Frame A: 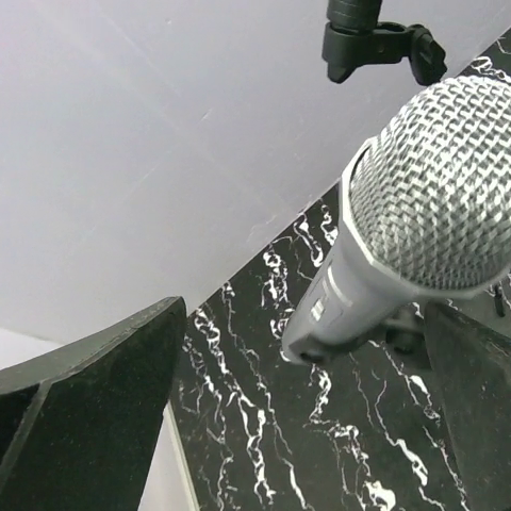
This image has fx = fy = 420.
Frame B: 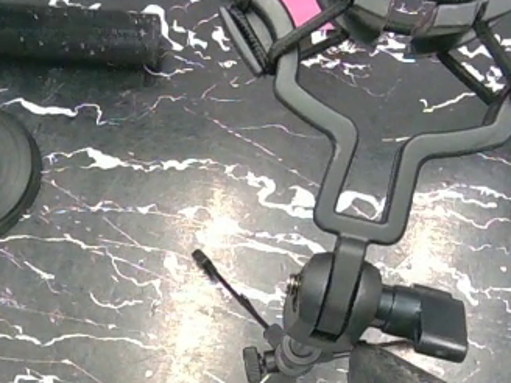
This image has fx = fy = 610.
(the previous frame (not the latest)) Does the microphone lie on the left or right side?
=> right
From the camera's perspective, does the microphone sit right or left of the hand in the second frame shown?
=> left
